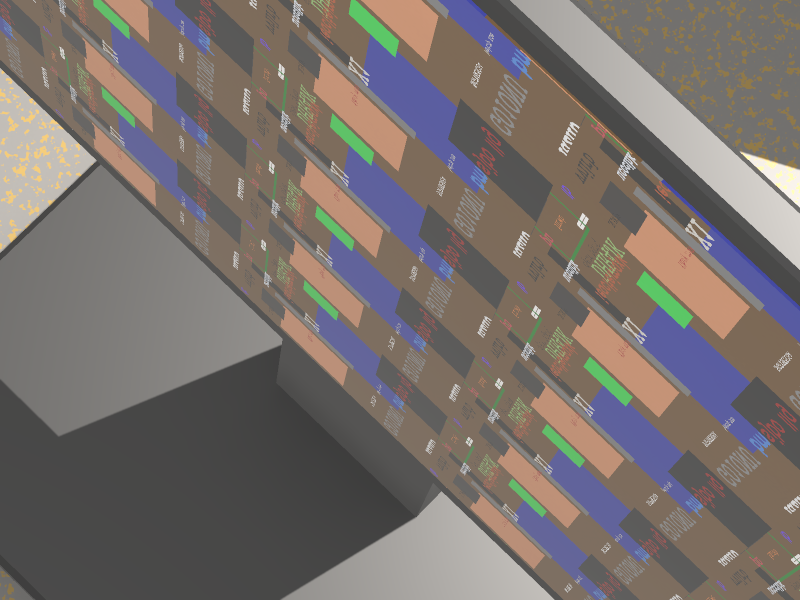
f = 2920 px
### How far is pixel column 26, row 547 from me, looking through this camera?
31.9 inches

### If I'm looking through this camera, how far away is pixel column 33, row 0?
25.1 inches

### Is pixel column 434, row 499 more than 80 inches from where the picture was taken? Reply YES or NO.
NO

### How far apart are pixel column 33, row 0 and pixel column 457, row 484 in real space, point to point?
6.0 inches

